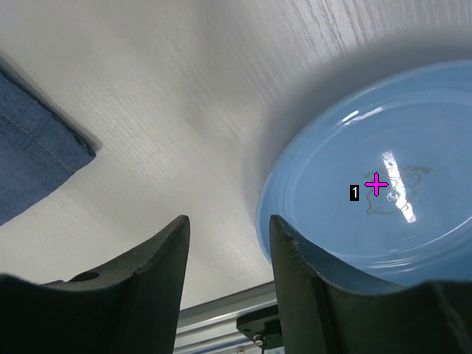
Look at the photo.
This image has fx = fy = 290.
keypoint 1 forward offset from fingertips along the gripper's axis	4.7 centimeters.
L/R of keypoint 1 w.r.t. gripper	Right.
